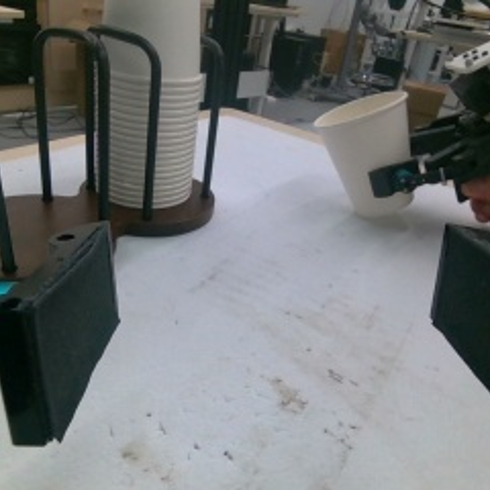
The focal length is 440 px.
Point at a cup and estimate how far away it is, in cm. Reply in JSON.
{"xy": [362, 127], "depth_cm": 35.6}
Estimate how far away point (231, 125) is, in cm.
61.7
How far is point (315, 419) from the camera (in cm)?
20.2
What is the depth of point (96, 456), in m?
0.17
